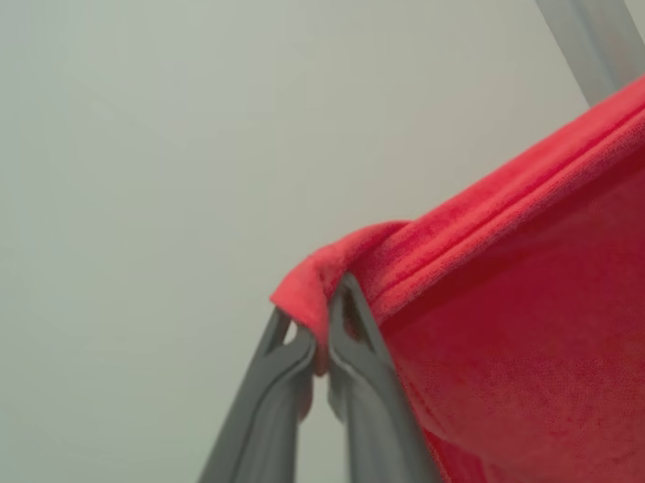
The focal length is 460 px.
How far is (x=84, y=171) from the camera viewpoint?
1.335 ft

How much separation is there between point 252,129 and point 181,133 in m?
0.065

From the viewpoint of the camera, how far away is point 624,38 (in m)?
0.428

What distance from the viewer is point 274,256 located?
42.5 cm

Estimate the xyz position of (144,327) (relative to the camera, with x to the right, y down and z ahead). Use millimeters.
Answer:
(-170, 82, 425)

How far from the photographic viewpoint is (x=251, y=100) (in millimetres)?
408

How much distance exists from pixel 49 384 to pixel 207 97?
316 millimetres

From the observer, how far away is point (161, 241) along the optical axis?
41.7 centimetres

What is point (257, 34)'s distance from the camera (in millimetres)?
403

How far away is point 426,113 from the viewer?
416 millimetres

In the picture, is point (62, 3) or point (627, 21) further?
point (627, 21)

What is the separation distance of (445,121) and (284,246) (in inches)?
7.33

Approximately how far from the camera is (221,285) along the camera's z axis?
0.425m

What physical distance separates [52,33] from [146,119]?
0.363ft

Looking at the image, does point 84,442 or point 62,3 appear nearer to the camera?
point 62,3

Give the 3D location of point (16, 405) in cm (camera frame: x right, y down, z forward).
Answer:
(-30.2, 16.2, 42.4)

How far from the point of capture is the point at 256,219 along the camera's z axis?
0.421 m

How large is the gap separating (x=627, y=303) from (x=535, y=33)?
1.098 ft

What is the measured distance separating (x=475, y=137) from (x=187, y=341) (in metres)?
0.332

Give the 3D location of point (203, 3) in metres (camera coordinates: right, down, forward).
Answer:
(-0.104, -0.210, 0.398)
